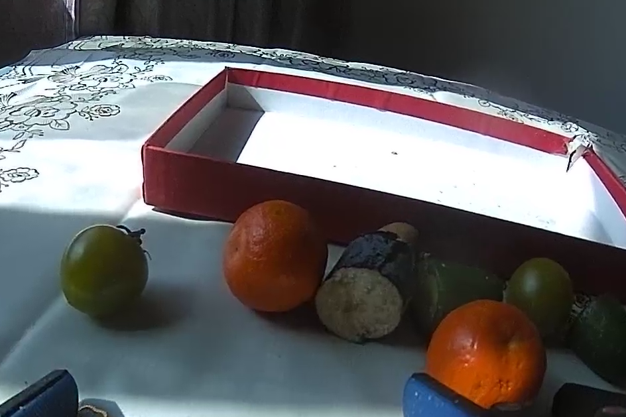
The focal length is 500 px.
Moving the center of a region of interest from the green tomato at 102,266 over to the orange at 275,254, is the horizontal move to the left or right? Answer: right
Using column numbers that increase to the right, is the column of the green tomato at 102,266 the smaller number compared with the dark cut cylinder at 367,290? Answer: yes
